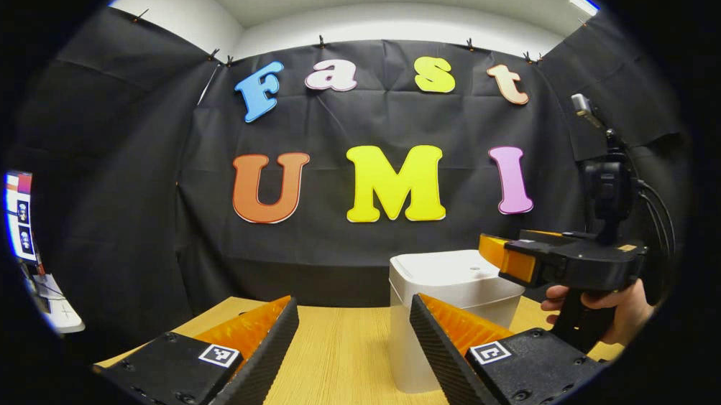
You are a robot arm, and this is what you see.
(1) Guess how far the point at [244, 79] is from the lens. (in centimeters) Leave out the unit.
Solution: 78.3
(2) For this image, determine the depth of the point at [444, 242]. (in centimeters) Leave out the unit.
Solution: 73.7
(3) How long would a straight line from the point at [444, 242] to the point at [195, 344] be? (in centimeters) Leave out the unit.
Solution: 77.0
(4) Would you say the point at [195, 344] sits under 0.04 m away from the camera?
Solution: no
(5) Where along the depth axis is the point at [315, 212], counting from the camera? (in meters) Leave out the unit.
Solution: 0.746
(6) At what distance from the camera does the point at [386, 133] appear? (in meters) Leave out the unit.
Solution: 0.774
